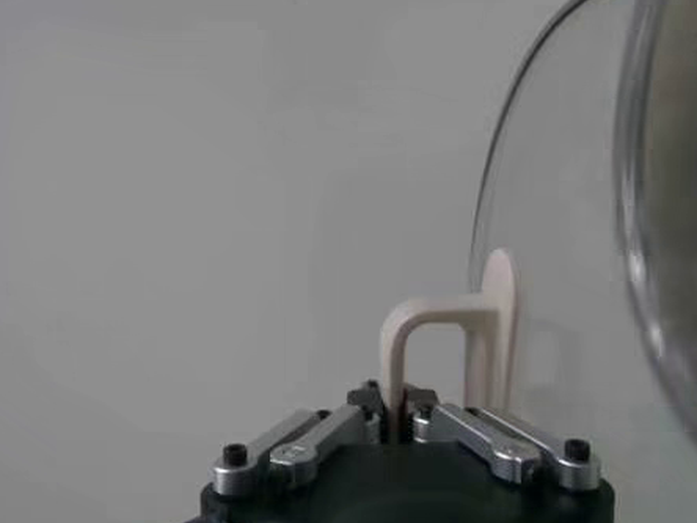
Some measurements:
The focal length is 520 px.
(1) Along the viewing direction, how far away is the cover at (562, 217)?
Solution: 496 mm
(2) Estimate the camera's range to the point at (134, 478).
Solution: 611 mm
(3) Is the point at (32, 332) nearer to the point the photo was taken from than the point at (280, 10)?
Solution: no
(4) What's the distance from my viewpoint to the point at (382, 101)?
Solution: 505 mm
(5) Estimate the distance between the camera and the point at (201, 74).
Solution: 531 mm
